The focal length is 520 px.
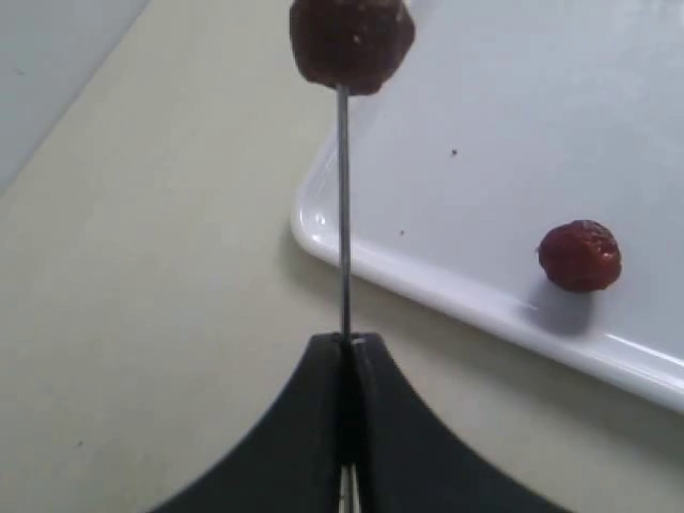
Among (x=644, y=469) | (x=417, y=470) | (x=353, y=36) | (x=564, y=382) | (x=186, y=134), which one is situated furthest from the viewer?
(x=186, y=134)

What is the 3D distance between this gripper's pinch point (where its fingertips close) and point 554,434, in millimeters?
105

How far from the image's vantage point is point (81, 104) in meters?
0.428

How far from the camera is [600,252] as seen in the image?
0.592 ft

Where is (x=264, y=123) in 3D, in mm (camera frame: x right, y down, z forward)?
(-46, -67, 323)

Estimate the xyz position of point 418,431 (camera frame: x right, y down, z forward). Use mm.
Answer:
(12, 29, 78)

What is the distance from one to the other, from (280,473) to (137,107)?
0.376m

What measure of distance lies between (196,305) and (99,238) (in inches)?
4.11

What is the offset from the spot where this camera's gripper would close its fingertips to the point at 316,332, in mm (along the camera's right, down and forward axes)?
(-12, 14, 123)

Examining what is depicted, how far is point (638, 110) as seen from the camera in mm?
221

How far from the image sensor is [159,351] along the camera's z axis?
0.279 m

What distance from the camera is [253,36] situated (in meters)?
0.367

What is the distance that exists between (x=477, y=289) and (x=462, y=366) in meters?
0.032

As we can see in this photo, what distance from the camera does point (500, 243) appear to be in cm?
22.1

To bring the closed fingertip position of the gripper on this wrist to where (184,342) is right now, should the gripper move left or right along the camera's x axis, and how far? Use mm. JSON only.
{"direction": "left", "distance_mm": 82}

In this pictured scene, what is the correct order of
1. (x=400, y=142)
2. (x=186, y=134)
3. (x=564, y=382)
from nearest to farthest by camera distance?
(x=564, y=382) < (x=400, y=142) < (x=186, y=134)

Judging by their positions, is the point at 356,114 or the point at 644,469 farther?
the point at 356,114

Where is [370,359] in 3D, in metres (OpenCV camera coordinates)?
(0.006, 0.024, 0.101)

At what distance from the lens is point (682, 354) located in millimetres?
177

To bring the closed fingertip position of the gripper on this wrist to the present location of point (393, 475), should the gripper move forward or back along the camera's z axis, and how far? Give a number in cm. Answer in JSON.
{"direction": "back", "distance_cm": 5.3}

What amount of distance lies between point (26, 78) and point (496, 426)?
0.416 metres

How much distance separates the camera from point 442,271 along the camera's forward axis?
8.92 inches

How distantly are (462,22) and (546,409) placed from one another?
20.0 centimetres

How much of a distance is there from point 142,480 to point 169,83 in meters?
0.266

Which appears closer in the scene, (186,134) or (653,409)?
(653,409)

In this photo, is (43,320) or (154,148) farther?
(154,148)

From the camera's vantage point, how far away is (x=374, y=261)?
24.0 centimetres
